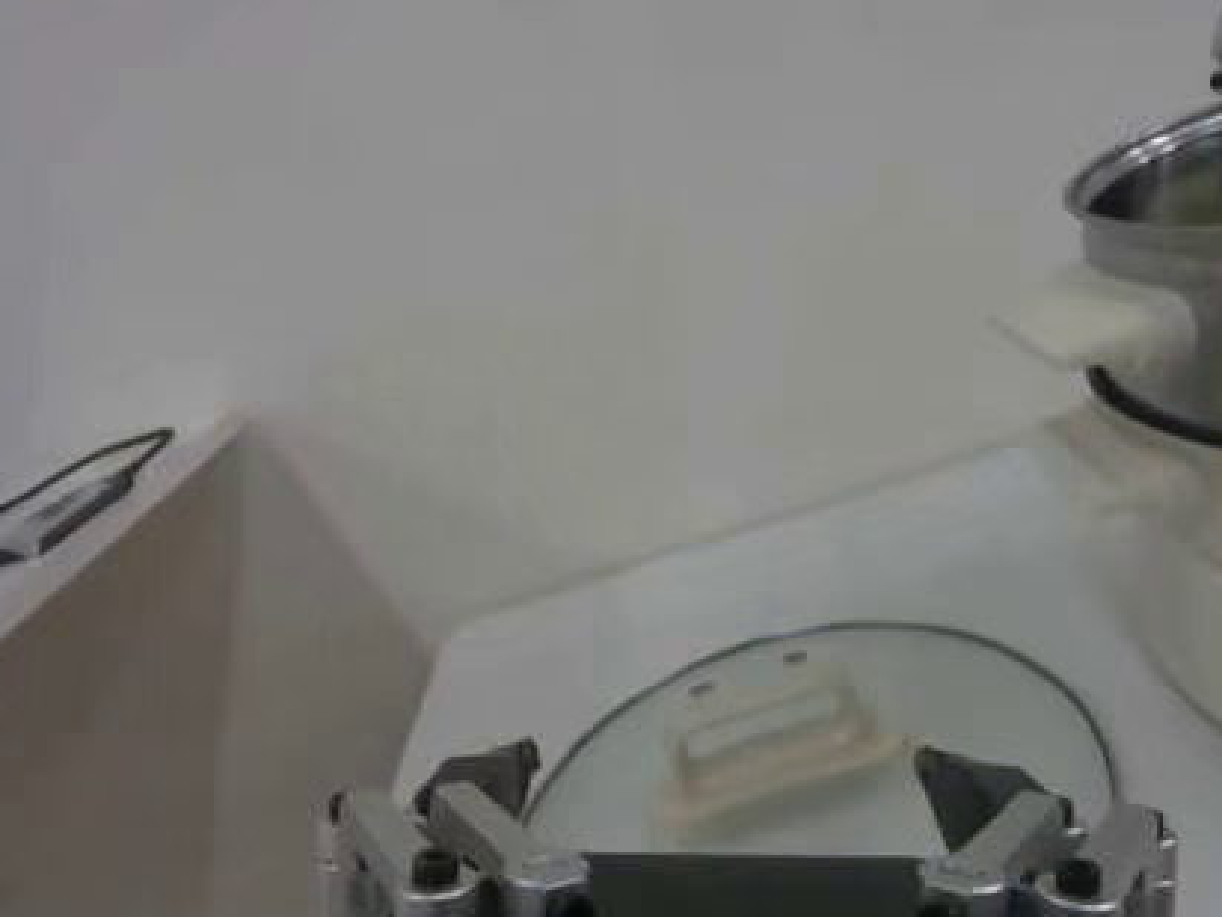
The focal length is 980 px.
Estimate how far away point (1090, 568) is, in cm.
53.9
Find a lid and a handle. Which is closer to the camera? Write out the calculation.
Lid: at (751, 761), depth ≈ 42.9 cm
Handle: at (1098, 319), depth ≈ 33.2 cm
Depths: 33.2 < 42.9
Closer to the camera: handle
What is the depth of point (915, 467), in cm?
70.6
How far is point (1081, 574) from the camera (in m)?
0.54
